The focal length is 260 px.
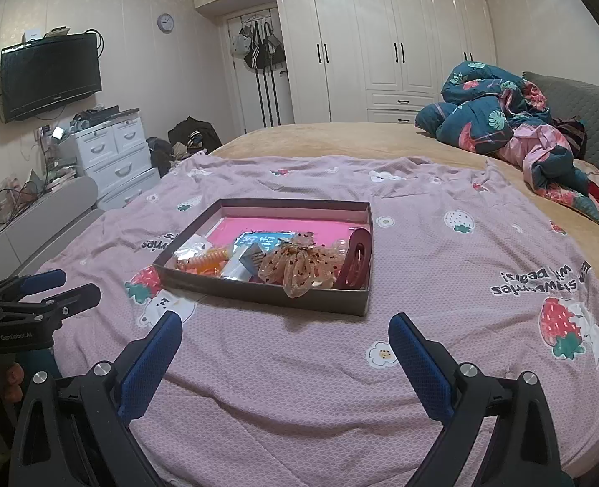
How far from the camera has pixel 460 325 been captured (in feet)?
0.776

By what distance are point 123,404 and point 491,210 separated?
60.4cm

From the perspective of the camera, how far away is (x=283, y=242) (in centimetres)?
31.3

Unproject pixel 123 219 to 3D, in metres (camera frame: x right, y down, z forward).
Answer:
(-0.444, -0.061, 0.536)

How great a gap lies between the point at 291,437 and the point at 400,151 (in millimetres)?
988

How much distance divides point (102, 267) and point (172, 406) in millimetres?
342

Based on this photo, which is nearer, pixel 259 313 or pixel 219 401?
pixel 219 401

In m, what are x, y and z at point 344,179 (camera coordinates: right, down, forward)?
(0.111, -0.155, 0.604)

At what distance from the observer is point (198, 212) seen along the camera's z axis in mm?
523

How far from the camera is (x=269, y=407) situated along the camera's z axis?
0.630 ft

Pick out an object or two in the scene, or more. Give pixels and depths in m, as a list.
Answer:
- box [263,291]: 0.294 m

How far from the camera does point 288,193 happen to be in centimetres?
57.1

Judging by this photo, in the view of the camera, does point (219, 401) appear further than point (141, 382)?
Yes

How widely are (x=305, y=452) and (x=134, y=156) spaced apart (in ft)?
5.726

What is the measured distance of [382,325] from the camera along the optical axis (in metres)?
0.263

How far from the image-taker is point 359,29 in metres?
1.866

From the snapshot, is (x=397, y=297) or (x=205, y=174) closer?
(x=397, y=297)

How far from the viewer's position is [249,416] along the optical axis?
0.185m
